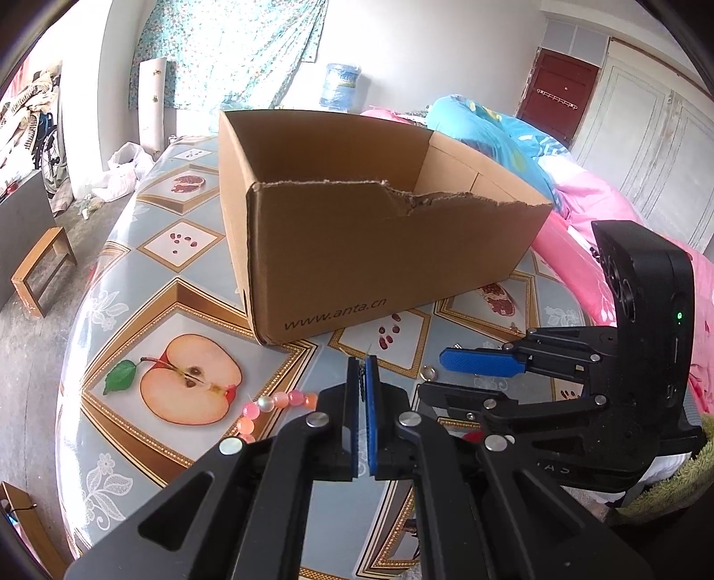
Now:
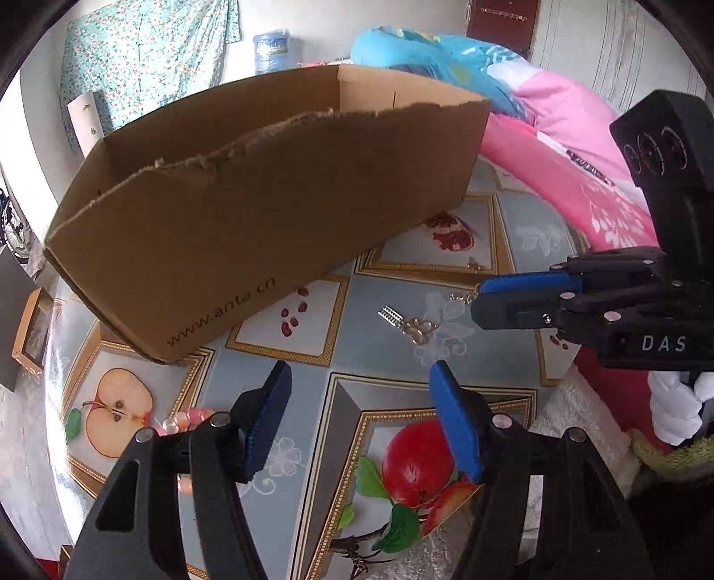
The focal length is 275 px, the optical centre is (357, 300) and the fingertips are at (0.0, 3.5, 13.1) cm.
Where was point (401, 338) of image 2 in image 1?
[466, 369]
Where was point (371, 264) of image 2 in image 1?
[445, 310]
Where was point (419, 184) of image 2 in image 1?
[492, 258]
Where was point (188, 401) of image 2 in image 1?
[285, 384]
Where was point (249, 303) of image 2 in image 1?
[359, 313]
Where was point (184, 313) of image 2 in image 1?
[317, 305]
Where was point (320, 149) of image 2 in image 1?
[461, 218]
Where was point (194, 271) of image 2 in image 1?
[348, 274]
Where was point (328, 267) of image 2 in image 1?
[416, 303]
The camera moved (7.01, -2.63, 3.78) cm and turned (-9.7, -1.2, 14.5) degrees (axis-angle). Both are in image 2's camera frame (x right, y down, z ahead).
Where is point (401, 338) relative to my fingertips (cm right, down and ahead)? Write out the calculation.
Match in image 1: (466, 369)
Lens distortion: too large to triangulate
Estimated depth ≈ 16.6 cm
Right of the camera = (x - centre x) * depth / focal length = (401 - 357) * 16.6 / 275 = 2.7 cm
Down from the camera = (y - centre y) * depth / focal length = (338 - 300) * 16.6 / 275 = 2.3 cm
Offset = (right, down, depth) - fingertips = (2.7, 2.3, 16.6) - (0.0, 3.5, 13.1) = (2.7, -1.2, 3.5) cm
Between the fingers? no
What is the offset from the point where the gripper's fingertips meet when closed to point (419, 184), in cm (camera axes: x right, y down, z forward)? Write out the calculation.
Match in image 1: (492, 258)
Lens distortion: too large to triangulate
Estimated depth ≈ 18.5 cm
Right of the camera ≈ 4.5 cm
Down from the camera ≈ -8.5 cm
Offset = (right, down, depth) - fingertips = (4.5, -8.5, 18.5) - (0.0, 3.5, 13.1) = (4.5, -12.0, 5.4) cm
Between the fingers? no
